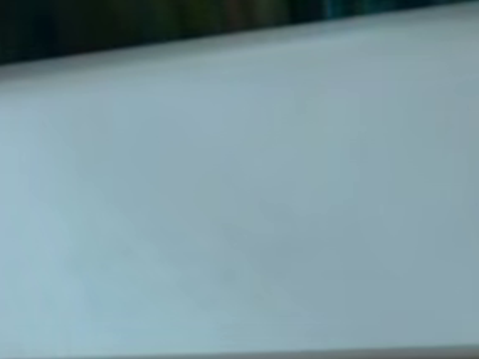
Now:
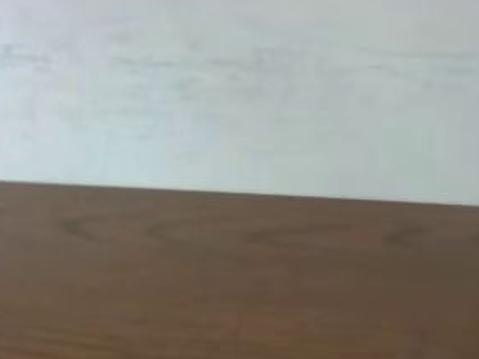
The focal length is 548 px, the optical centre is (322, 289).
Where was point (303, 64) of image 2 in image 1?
[324, 245]
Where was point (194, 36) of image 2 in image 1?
[230, 231]
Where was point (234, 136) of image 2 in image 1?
[270, 308]
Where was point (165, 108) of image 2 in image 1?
[209, 290]
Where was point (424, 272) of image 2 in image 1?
out of view
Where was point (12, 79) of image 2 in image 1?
[79, 277]
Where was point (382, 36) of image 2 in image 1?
[390, 217]
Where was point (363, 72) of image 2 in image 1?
[377, 247]
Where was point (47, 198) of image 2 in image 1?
out of view
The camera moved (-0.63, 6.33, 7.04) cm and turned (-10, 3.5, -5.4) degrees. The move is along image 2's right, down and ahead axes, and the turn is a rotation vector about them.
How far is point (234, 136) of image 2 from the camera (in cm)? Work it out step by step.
Same point in image 1: (270, 308)
Lens distortion: small
With the camera's turn undone = (270, 308) rotated by (10, -3.5, 5.4) degrees = (238, 205)
Shift in y = 205 − 136 = 69 px
Pixels from centre = 205 − 289 = -84 px
Depth = (focal length × move down − pixels from centre × move ahead) ÷ shift = (548 × 6.33 − (-84) × 7.04) ÷ 69 = (3468.84 − (-591.36)) ÷ 69 = 4060.2 ÷ 69 = 58.8 cm
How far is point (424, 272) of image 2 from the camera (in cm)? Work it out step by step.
Same point in image 1: out of view, so can't triangulate
Depth ≈ 47.4 cm
